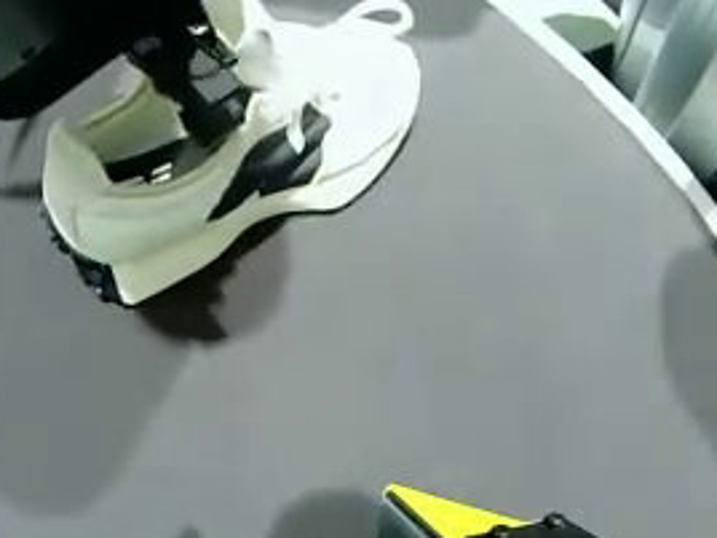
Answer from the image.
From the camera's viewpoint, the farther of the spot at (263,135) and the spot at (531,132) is the spot at (531,132).
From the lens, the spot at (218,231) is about 35 centimetres away.
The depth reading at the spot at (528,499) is 31 centimetres.
